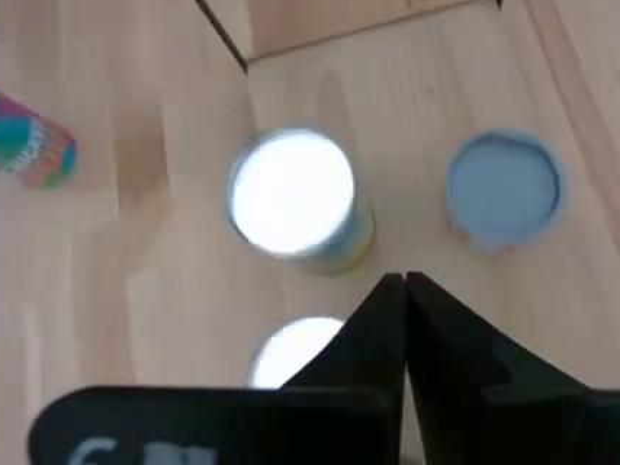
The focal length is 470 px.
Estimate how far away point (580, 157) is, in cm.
36.0
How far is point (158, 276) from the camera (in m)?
0.385
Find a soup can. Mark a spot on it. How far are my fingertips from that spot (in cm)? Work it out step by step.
Where the fingertips would meet: pixel (400, 290), depth ~ 11.0 cm
Soup can: pixel (299, 209), depth ~ 23.4 cm
Forward = object depth - fingertip depth = 23.4 - 11.0 = 12.4 cm
Right of the fingertips ~ -3.8 cm
Down from the fingertips ~ -1.8 cm
Straight-line distance = sqrt(forward**2 + right**2 + down**2) = sqrt(12.4**2 + (-3.8)**2 + (-1.8)**2) = 13.1 cm
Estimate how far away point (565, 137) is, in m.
0.365
